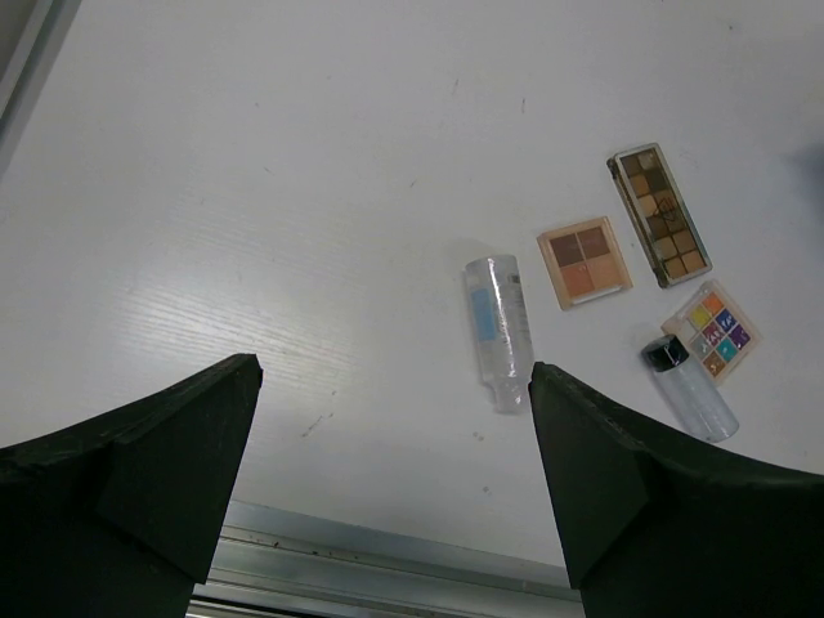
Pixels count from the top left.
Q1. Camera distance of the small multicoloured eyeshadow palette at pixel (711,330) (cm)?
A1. 45.0 centimetres

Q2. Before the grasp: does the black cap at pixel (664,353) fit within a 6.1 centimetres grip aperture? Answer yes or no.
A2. Yes

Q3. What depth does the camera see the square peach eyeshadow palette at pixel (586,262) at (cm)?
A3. 43.3 centimetres

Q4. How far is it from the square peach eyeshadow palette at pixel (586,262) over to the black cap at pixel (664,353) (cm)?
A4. 9.8 centimetres

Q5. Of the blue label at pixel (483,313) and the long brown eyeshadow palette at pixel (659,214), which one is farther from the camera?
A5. The long brown eyeshadow palette

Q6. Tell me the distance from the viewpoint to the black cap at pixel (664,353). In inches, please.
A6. 16.2 inches

